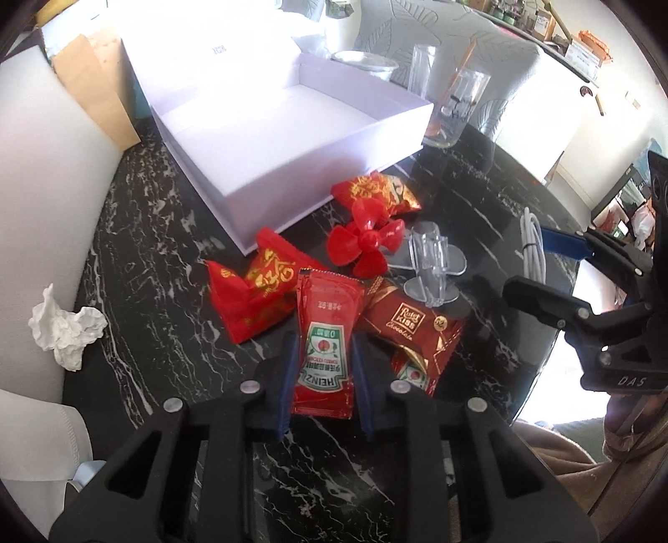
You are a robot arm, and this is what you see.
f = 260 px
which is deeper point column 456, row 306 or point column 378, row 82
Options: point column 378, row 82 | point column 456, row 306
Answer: point column 378, row 82
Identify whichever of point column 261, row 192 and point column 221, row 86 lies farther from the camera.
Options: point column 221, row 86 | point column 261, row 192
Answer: point column 221, row 86
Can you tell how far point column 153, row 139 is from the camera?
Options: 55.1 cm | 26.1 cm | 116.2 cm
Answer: 26.1 cm
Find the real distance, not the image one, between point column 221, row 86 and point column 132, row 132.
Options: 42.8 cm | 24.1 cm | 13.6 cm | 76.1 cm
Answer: 13.6 cm
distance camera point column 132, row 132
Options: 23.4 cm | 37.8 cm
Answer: 23.4 cm
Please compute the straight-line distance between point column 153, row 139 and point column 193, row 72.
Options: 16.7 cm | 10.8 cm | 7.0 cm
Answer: 10.8 cm
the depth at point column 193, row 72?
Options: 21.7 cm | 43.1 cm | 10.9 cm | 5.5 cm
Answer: 21.7 cm
